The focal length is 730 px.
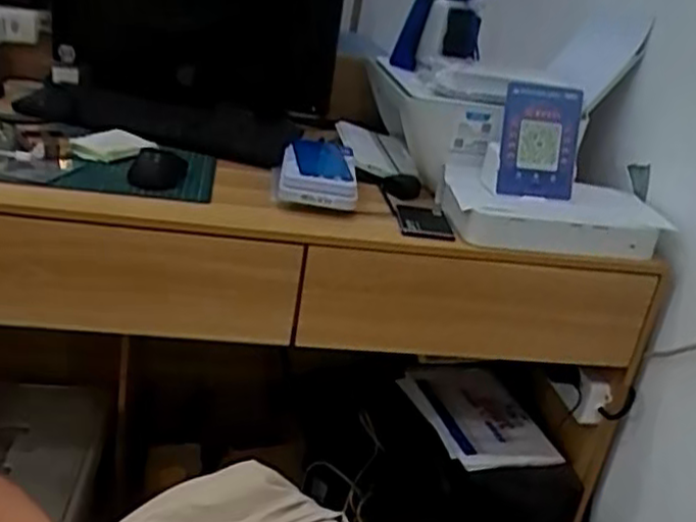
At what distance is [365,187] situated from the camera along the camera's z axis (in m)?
1.03

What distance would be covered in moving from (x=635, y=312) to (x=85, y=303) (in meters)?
0.69

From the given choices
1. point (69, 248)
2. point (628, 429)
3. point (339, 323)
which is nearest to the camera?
point (69, 248)

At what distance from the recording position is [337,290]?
2.942ft

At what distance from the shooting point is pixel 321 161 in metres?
1.03

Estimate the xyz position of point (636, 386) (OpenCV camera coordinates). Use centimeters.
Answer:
(39.9, 17.4, 101.3)

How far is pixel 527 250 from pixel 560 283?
0.214 feet

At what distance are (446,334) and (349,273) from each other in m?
0.17

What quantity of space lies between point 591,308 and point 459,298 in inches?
6.83

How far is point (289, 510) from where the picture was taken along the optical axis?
2.761ft

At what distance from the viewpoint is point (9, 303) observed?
86.6cm

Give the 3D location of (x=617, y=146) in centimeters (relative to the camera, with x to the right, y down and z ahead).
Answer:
(42.0, -17.9, 114.1)

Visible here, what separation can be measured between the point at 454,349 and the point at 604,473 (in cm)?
32.5

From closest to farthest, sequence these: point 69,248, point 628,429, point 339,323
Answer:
1. point 69,248
2. point 339,323
3. point 628,429

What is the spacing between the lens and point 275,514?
827mm

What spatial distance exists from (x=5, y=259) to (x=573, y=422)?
0.81 m

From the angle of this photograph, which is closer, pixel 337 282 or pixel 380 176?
pixel 337 282

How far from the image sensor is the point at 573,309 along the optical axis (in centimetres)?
95.0

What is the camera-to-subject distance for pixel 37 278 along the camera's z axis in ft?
2.80

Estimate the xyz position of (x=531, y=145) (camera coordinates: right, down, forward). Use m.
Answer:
(0.232, -0.147, 0.929)

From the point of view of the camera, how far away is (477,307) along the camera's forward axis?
0.94 meters

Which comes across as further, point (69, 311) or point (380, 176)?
point (380, 176)
